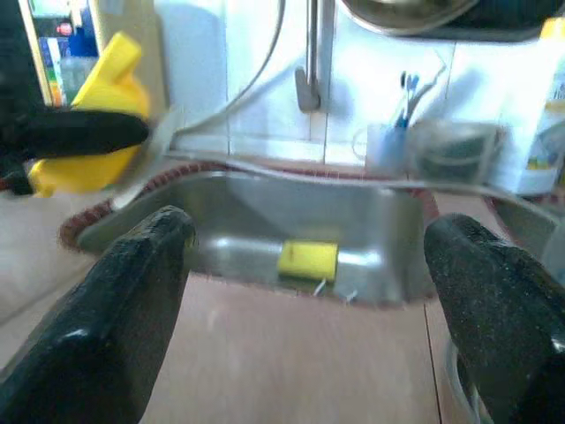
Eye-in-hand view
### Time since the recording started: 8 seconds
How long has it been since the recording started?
8 seconds

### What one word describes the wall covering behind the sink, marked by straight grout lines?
Tiled

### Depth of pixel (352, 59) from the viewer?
23.2 inches

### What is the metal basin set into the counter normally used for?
Washing dishes

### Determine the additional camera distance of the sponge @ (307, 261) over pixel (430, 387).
15.2 inches

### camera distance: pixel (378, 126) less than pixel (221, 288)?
No

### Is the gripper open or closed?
It is open

